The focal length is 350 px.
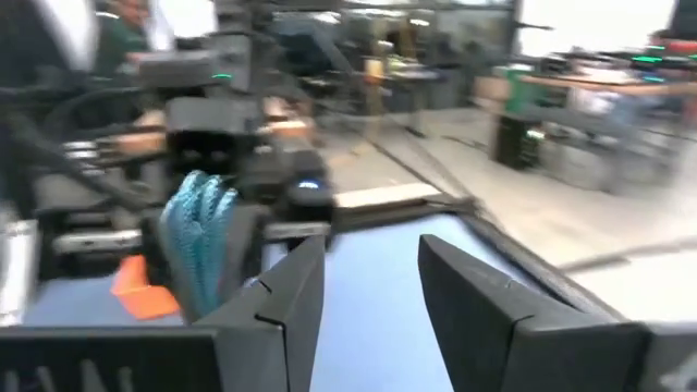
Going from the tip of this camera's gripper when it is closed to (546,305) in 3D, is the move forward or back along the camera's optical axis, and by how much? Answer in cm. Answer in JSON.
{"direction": "back", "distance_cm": 4.4}

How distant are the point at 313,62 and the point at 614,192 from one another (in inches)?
122.89

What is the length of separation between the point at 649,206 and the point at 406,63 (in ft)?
8.267

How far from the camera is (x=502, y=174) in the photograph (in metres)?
3.141

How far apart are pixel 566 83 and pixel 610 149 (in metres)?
0.665

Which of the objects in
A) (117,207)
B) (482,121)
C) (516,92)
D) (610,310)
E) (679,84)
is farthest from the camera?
(482,121)

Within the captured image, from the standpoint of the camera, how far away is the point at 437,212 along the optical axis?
72.8cm

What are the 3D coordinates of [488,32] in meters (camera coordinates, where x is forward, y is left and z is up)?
(4.561, -1.842, 2.082)

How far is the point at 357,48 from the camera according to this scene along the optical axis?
12.817 ft

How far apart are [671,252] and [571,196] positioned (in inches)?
31.10

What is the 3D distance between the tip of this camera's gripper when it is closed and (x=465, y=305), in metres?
0.037

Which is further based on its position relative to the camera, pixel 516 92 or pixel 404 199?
pixel 516 92

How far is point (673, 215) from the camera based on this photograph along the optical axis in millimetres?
2332

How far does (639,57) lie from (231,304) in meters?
3.747

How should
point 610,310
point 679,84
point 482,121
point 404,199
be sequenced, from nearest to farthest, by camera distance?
point 610,310 → point 404,199 → point 679,84 → point 482,121

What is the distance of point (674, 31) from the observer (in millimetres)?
3162

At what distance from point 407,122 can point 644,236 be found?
10.038 ft

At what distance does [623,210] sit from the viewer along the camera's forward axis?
241.4cm

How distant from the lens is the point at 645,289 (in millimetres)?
1684

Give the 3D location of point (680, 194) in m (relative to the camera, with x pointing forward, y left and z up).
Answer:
(2.620, -2.502, -0.018)

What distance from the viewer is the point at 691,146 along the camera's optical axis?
11.579 ft

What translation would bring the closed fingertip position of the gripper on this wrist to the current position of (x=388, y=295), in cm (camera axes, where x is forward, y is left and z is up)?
(39.6, -4.9, -13.0)

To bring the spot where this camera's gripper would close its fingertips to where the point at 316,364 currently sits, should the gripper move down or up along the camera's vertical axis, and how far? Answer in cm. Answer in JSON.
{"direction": "down", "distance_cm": 17.8}

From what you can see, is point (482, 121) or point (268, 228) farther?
point (482, 121)

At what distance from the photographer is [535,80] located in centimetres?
328.6

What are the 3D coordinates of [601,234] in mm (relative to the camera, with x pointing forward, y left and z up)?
(2149, -1568, -262)
